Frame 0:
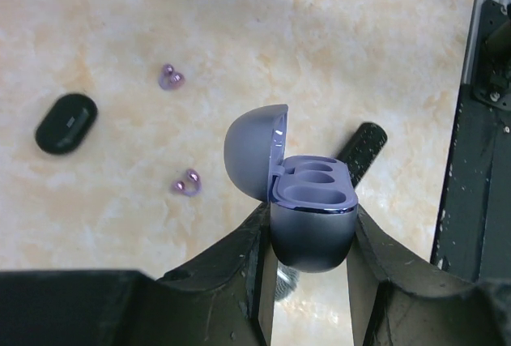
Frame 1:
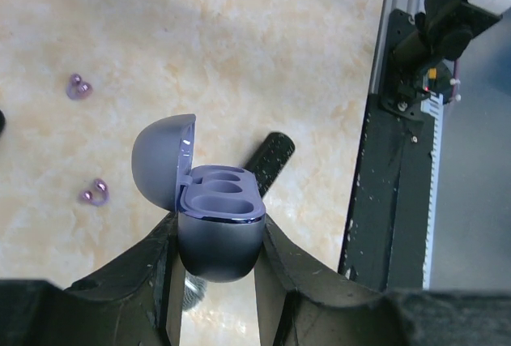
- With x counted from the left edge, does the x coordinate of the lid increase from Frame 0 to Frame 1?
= no
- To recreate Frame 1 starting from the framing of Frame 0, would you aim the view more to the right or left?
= right
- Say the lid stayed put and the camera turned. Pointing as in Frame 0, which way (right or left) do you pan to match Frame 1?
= right
